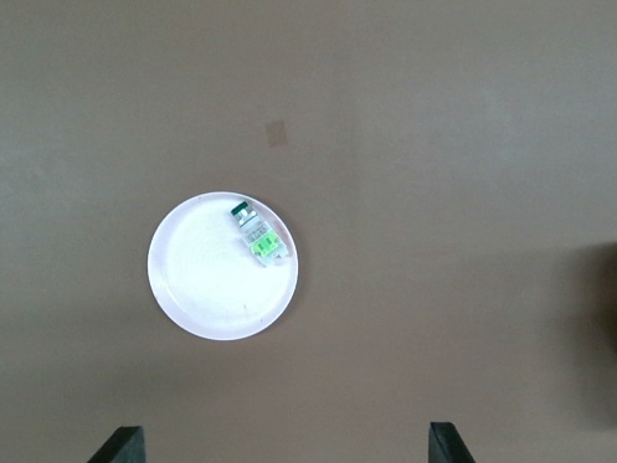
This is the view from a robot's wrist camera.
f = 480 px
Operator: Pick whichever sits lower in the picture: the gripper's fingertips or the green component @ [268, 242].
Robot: the gripper's fingertips
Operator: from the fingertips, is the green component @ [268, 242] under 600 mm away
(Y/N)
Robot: Y
